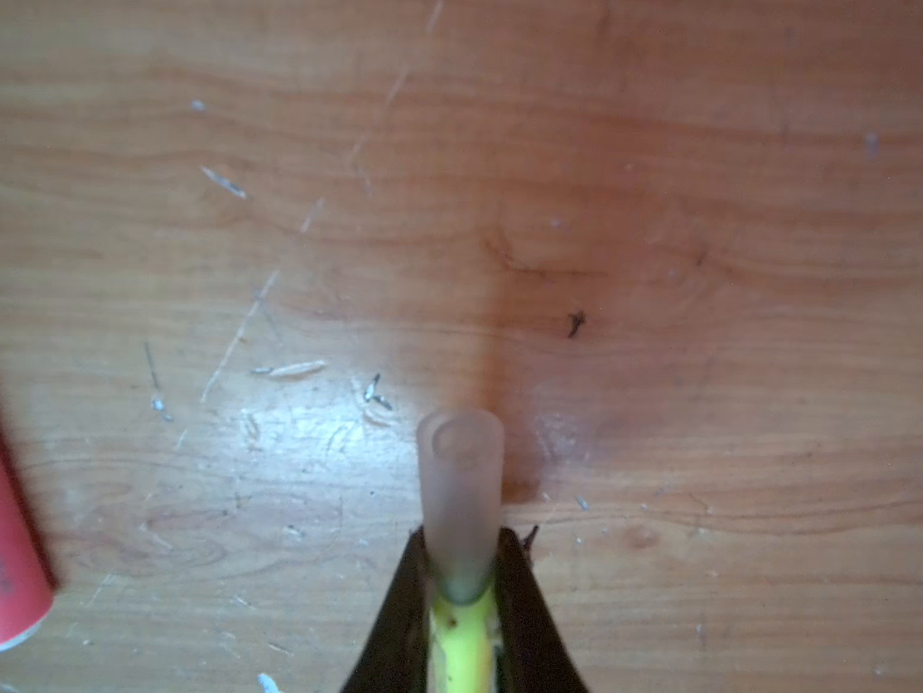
Prompt: How far is the yellow pen at column 461, row 649 from where the picture was taken? Use a full sentence.
Response: Seen from the camera, the yellow pen at column 461, row 649 lies at a depth of 3.3in.

